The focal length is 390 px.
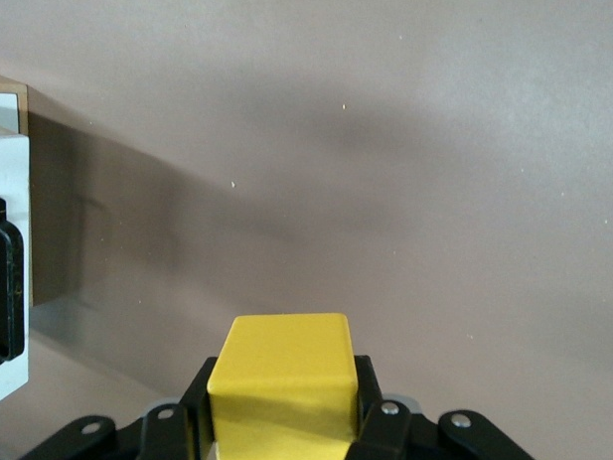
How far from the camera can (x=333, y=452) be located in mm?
133

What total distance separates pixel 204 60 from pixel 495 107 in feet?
0.958

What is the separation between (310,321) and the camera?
15.9cm

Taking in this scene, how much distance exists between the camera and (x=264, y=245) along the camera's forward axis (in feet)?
1.461

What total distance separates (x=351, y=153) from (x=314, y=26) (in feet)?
0.403

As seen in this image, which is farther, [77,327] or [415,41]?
[77,327]

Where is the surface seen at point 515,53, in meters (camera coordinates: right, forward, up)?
(0.172, 0.312, 0.146)

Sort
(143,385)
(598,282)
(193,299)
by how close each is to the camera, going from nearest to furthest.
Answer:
1. (598,282)
2. (193,299)
3. (143,385)

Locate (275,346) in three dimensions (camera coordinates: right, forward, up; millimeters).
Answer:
(-11, 142, -43)

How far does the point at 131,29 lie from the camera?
0.426 meters

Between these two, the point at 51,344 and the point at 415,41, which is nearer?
the point at 415,41

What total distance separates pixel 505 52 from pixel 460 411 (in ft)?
1.022

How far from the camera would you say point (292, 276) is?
444mm

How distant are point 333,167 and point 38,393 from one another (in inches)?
27.40

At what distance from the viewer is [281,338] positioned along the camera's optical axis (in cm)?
14.7

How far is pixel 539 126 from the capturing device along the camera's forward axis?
0.320m

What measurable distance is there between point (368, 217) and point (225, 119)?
0.186 m

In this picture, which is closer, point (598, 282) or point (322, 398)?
point (322, 398)

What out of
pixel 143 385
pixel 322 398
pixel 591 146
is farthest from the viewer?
pixel 143 385

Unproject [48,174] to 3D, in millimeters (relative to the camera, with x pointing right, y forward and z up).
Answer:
(-355, 531, 76)

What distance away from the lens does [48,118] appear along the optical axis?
502 mm

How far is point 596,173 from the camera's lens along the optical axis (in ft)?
1.035
